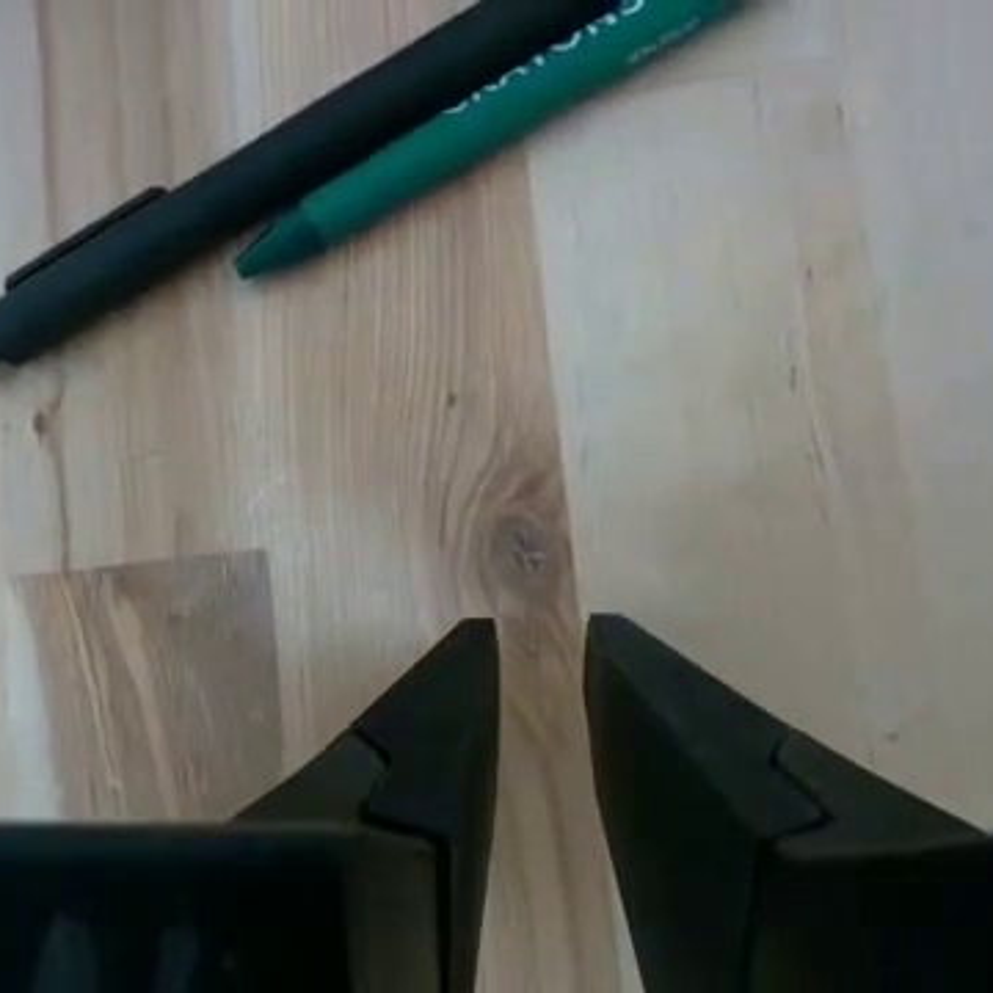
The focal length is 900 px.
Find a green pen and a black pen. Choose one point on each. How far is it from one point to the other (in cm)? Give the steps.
Green pen: at (453, 142), depth ≈ 12.6 cm
Black pen: at (172, 224), depth ≈ 13.1 cm
Offset in the image plane ≈ 4.3 cm
Depth offset = 13.1 - 12.6 = 0.5 cm
Distance = sqrt(offset in the image plane^2 + depth offset^2) = sqrt(4.3^2 + 0.5^2) = 4.3 cm
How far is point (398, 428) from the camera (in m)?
0.128
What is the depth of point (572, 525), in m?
0.123
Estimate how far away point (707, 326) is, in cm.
12.2
